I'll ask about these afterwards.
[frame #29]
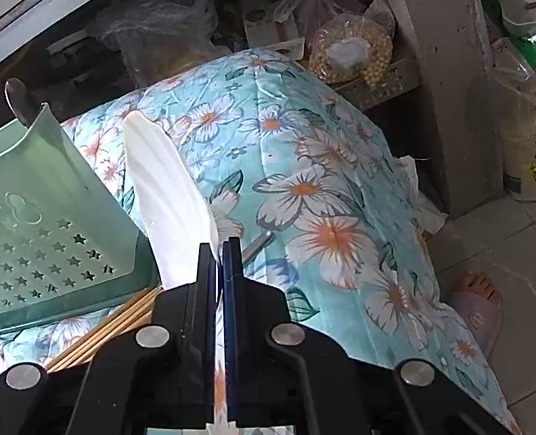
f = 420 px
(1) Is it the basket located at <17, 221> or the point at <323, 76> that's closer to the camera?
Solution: The basket located at <17, 221>.
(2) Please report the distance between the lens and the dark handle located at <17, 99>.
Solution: Roughly 20.9cm.
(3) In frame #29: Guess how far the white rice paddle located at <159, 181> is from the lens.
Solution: Roughly 14.3cm.
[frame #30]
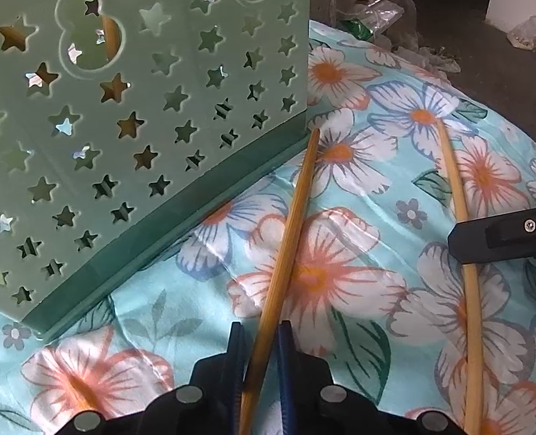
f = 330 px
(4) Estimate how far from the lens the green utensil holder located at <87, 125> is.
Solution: Roughly 9.0cm.
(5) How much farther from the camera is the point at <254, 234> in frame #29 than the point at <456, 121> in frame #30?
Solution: 9.1cm.
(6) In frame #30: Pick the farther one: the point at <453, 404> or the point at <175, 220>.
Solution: The point at <175, 220>.
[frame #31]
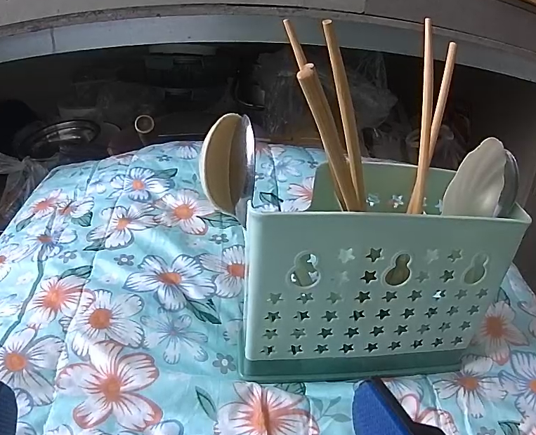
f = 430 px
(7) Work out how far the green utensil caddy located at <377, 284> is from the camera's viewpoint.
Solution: Roughly 25.8cm.
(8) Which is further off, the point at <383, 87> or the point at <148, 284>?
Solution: The point at <383, 87>.
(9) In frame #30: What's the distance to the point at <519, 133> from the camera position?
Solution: Roughly 18.3cm.
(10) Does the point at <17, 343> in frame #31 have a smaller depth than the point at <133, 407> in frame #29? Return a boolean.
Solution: False
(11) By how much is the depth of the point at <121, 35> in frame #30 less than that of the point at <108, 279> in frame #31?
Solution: 26.8cm.
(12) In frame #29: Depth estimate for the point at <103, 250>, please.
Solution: Roughly 26.1cm.
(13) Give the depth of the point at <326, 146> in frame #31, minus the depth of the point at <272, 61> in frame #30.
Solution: 6.2cm.
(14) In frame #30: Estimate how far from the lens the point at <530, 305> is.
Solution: Roughly 11.5cm.
